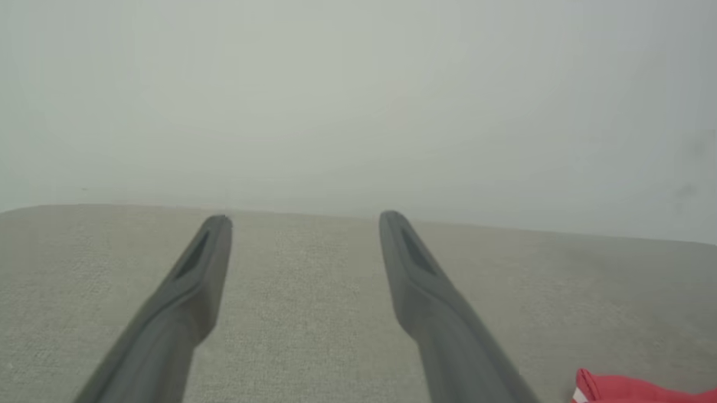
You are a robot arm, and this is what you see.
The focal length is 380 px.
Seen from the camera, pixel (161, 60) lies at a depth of 0.551 m.
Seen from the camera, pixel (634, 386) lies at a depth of 0.294 m.
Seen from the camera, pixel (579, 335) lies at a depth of 0.345 m.
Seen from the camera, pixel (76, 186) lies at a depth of 0.626 m.
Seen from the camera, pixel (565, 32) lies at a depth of 0.610 m.
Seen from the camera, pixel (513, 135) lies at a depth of 0.677 m.
